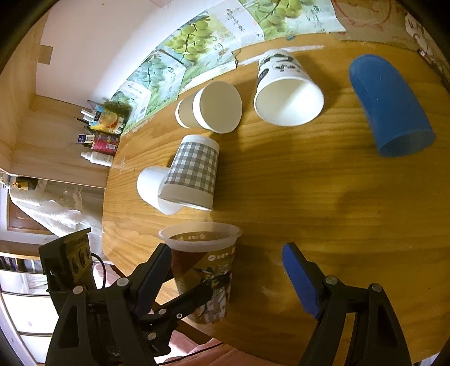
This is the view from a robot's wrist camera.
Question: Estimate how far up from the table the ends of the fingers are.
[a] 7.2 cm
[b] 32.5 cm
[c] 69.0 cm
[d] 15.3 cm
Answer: a

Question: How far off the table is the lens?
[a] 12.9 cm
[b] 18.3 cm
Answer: b

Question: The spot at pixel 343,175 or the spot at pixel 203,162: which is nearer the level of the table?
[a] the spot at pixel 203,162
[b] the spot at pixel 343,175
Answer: b

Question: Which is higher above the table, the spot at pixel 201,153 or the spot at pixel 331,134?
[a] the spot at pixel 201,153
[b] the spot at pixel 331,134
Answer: a

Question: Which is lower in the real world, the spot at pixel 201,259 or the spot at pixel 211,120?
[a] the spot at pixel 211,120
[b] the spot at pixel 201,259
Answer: a

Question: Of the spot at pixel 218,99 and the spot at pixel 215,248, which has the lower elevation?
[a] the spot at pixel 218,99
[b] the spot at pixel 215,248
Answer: a

